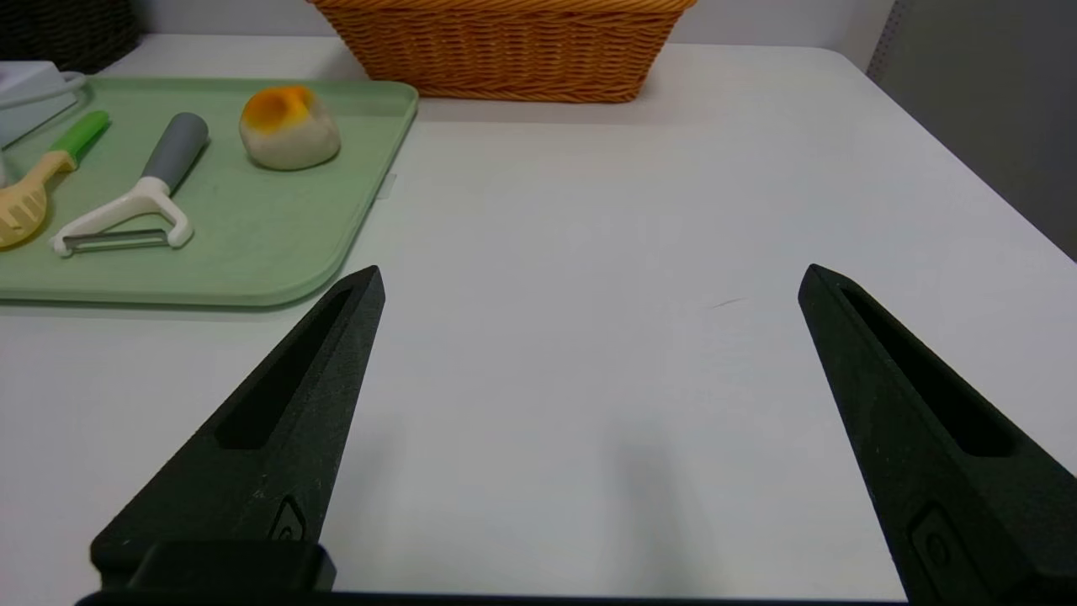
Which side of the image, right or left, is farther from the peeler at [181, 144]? right
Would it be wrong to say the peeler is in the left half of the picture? no
